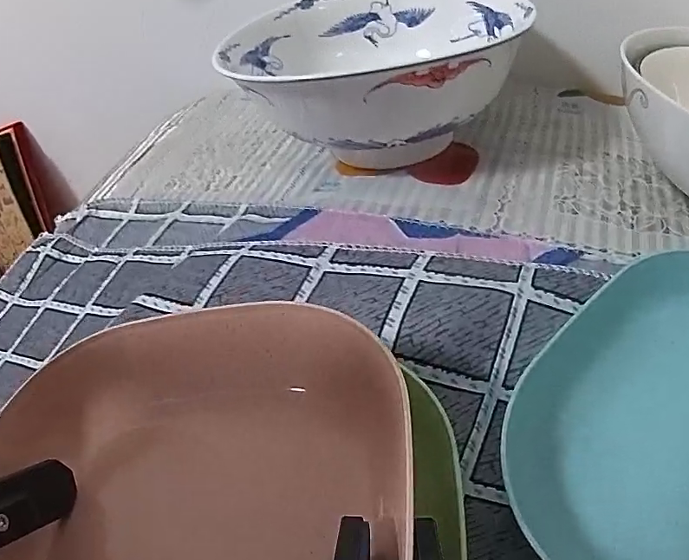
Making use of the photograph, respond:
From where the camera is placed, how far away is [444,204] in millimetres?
269

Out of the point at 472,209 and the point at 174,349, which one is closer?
the point at 174,349

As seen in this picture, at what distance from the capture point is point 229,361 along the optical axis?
166mm

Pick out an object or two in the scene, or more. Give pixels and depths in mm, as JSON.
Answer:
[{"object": "checked cloth", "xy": [463, 294], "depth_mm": 196}]

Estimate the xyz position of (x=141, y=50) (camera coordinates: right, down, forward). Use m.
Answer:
(-0.196, -0.231, 0.463)

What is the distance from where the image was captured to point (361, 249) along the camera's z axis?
0.233 meters

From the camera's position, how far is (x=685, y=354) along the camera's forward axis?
0.164 m

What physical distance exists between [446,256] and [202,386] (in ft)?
0.360

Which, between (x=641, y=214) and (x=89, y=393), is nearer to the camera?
(x=89, y=393)

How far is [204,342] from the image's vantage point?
0.550ft

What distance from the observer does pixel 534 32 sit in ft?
1.113

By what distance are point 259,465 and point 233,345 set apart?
0.128 feet

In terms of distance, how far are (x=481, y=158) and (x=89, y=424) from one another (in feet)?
0.797

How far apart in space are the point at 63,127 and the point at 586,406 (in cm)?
62.5

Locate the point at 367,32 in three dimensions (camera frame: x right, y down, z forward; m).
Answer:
(0.013, -0.180, 0.356)

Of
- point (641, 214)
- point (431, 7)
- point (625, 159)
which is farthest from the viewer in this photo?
point (431, 7)

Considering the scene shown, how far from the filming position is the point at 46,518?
0.137 meters

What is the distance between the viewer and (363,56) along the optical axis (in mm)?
360
